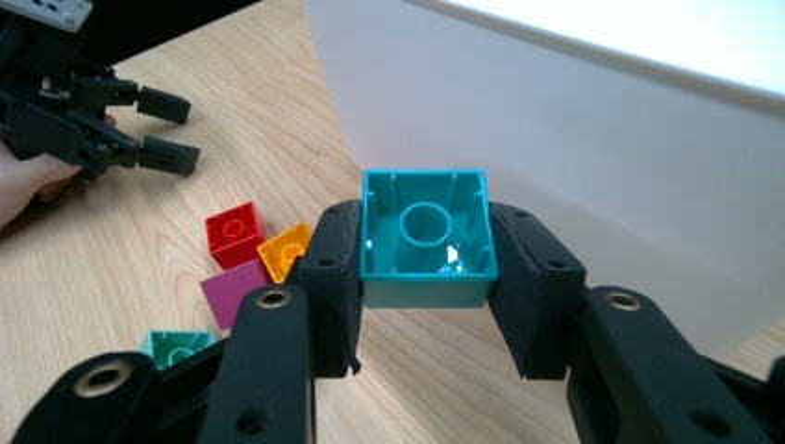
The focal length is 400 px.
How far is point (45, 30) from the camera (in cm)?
24.6
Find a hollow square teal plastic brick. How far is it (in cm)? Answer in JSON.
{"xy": [432, 256], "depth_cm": 9.9}
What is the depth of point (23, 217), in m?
0.319
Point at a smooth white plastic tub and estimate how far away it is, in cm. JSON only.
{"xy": [619, 132], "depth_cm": 10.2}
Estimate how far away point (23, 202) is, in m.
0.287
